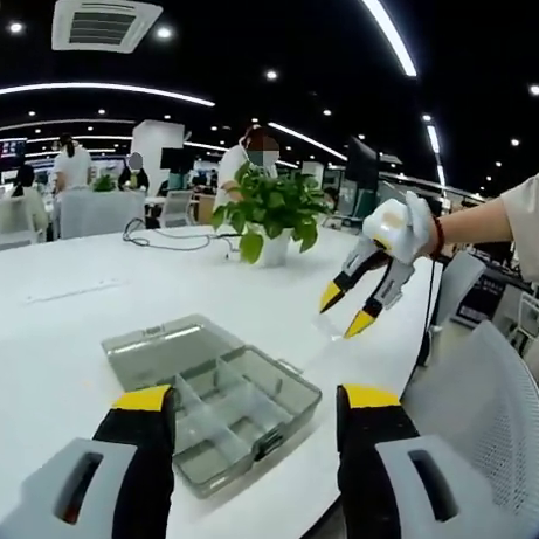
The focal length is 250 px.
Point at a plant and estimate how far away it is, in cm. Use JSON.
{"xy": [283, 204], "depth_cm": 66.2}
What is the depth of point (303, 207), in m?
0.676
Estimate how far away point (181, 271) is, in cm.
64.0
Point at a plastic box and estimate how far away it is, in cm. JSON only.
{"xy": [243, 400], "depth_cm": 24.8}
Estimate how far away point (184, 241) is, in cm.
96.1
